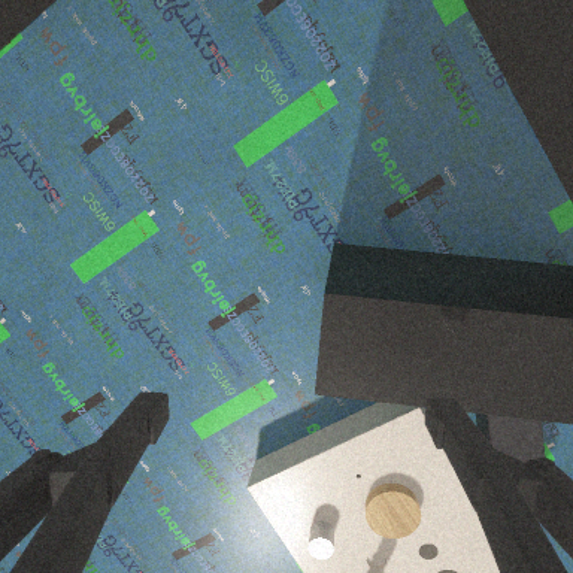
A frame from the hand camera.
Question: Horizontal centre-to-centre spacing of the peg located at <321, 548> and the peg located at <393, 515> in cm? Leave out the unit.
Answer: 6

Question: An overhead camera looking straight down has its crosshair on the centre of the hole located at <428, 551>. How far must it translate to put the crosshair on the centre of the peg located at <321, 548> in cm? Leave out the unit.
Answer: 9

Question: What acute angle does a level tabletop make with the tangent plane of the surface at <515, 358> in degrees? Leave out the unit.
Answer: 0

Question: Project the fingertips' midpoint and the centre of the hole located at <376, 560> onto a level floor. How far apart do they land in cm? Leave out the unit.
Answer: 24

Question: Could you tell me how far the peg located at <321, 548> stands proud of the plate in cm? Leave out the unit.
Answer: 2

